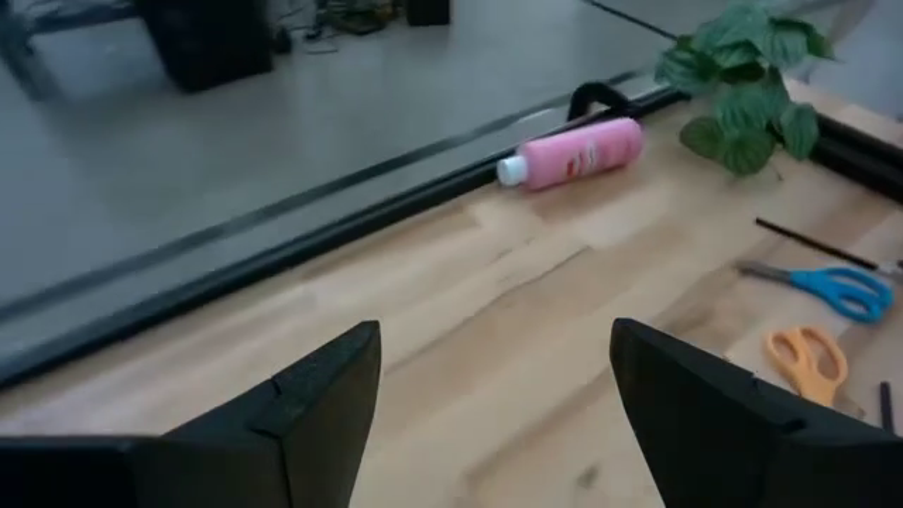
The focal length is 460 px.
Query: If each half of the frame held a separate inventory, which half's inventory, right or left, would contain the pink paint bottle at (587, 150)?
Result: Right
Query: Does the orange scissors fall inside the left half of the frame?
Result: No
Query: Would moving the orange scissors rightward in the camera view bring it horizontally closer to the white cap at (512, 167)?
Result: No
